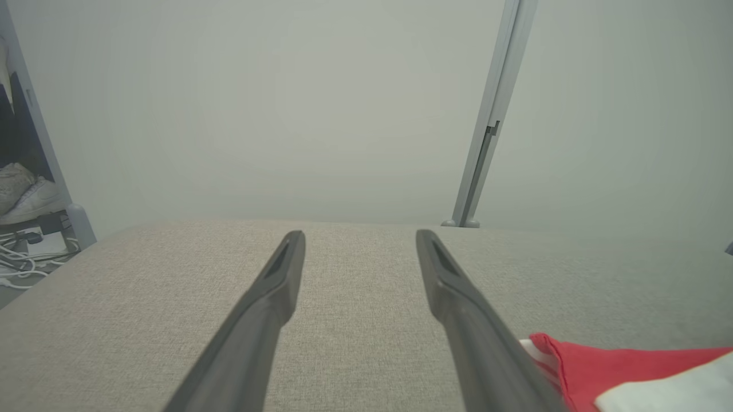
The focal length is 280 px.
Depth comparison of the surface at (491, 323) and the metal post located at (487, 143): the farther is the metal post located at (487, 143).
The surface at (570, 111) is at a depth of 667 mm.
Between the surface at (324, 373) and the surface at (284, 50), the more distant from the lens is the surface at (284, 50).
From the viewpoint of this photo, the surface at (521, 18) is 578 mm away.
Depth comparison of the surface at (623, 130) and the surface at (138, 52): the farther is the surface at (623, 130).
The estimated distance from the surface at (521, 18) to the metal post located at (487, 143) is 270 mm.
